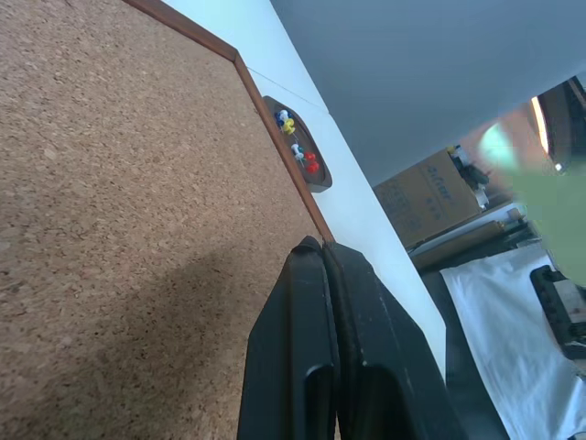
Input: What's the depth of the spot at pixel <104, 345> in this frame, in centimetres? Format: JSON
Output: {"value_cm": 9.1}
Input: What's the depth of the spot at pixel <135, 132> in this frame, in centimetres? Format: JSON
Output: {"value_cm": 13.9}
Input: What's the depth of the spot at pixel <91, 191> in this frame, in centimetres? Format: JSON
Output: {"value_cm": 10.9}
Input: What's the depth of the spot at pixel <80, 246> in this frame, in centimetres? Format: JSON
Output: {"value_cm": 9.7}
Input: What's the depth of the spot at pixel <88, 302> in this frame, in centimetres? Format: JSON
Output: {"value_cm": 9.2}
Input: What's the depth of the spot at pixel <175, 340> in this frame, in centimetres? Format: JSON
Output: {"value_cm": 11.0}
